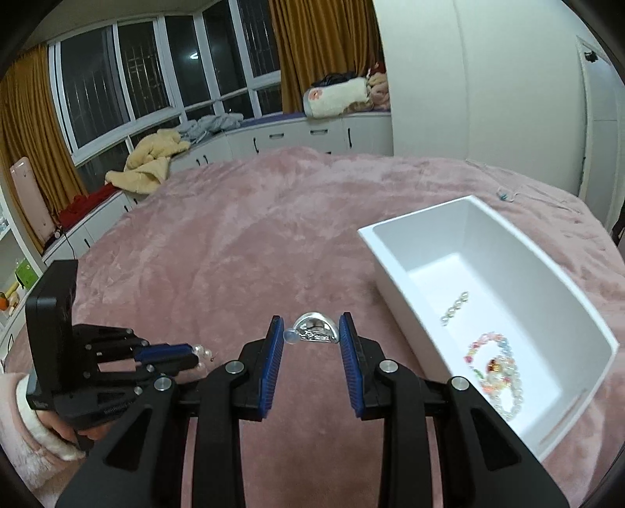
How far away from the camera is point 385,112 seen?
1.233 m

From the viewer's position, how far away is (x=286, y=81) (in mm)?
1730

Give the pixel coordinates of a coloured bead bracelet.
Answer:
(493, 366)

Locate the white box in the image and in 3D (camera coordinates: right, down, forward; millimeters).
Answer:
[492, 293], at (249, 47, 262)

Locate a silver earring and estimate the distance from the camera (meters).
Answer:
(314, 331), 0.115 meters

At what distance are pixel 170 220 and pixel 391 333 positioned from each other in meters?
0.653

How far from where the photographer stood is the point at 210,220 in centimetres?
44.5

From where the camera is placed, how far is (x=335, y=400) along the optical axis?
0.213 meters

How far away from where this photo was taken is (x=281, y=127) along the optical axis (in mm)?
1596

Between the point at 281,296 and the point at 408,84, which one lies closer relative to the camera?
the point at 281,296

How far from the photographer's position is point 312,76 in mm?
1599

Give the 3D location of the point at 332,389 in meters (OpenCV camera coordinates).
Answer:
(0.021, 0.135, 0.224)

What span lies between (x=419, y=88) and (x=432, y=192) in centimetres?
78.6

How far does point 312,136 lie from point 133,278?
60.27 inches

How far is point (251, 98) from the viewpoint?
81.07 inches

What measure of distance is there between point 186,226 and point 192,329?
9.68 inches

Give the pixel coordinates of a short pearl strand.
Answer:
[455, 309]

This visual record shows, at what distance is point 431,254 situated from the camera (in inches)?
12.59

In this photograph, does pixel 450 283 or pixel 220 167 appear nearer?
pixel 450 283

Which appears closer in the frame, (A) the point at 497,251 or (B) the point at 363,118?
(A) the point at 497,251

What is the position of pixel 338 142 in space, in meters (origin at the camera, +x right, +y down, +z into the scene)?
(0.179, -0.805, 1.508)
